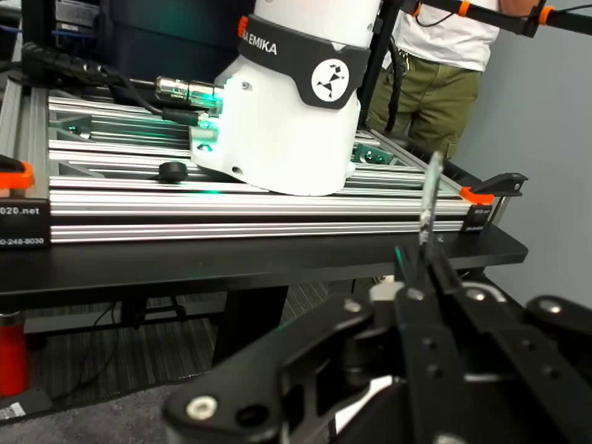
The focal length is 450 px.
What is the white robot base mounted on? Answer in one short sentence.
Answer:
The white robot base is mounted on a silver metal frame.
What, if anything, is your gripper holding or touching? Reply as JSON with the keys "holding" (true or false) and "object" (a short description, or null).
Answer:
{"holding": true, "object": "thin silvery upright object"}
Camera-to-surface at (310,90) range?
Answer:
Around 0.396 m.
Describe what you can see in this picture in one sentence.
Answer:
A black gripper is in the foreground, with a white robot base on a metal frame on a dark table behind it, and a person in green trousers standing in the background.
